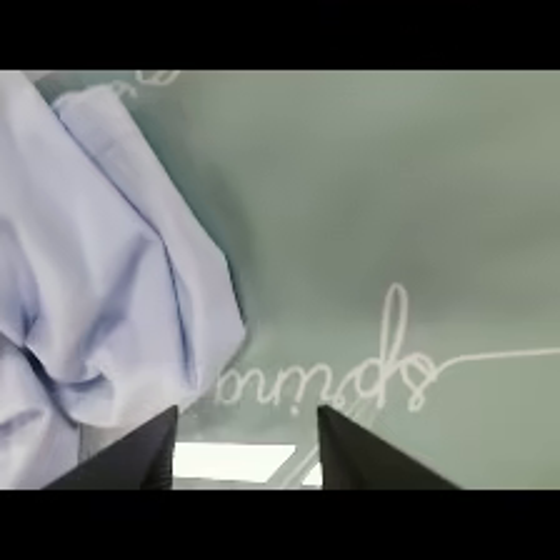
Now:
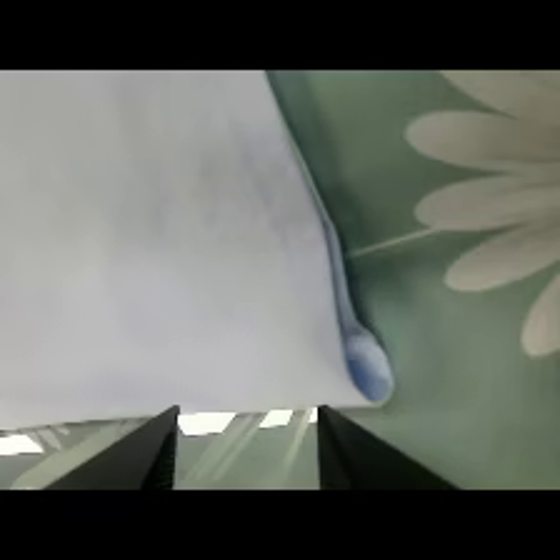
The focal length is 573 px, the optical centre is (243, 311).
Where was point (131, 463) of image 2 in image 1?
on the gripper
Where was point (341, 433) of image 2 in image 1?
on the gripper
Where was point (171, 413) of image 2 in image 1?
on the gripper
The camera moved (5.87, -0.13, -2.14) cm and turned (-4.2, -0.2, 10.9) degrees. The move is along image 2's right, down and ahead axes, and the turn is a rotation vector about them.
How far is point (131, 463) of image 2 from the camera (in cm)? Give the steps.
Same point in image 1: it moves with the camera, so can't triangulate
Depth by eye ≈ 14.3 cm
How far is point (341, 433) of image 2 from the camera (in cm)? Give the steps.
Same point in image 1: it moves with the camera, so can't triangulate
Depth by eye ≈ 16.8 cm
